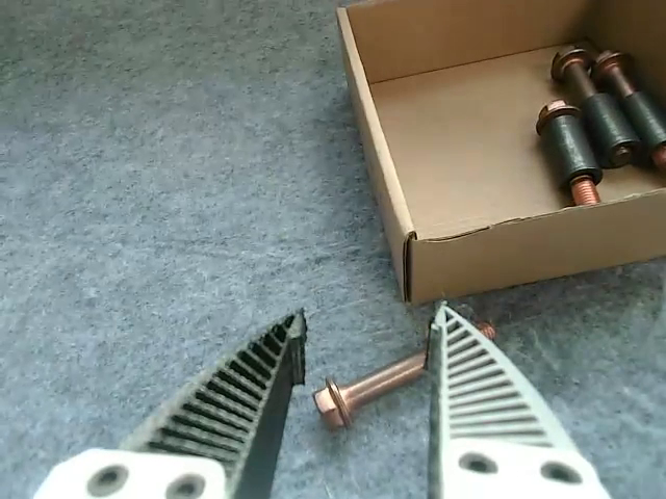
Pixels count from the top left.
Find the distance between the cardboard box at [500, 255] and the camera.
Approximately 0.174 meters
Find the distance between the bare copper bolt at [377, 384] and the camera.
Approximately 0.175 meters
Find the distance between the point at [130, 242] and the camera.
Approximately 0.245 meters
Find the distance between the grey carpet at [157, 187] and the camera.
Approximately 0.265 meters
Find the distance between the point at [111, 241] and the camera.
Approximately 0.247 meters
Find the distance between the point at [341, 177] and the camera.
Approximately 0.249 meters
